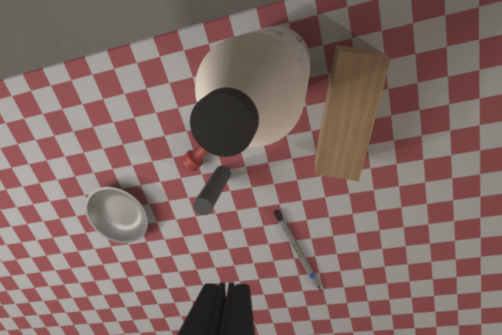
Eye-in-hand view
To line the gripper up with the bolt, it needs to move 7.8 centimeters to the left.
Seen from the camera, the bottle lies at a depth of 17.6 centimeters.
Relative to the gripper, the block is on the right.
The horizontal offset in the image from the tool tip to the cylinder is 5.0 centimeters to the left.
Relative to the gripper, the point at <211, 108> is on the left.
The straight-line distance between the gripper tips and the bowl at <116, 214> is 41.0 centimeters.
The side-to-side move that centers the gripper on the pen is 4.3 centimeters to the right.
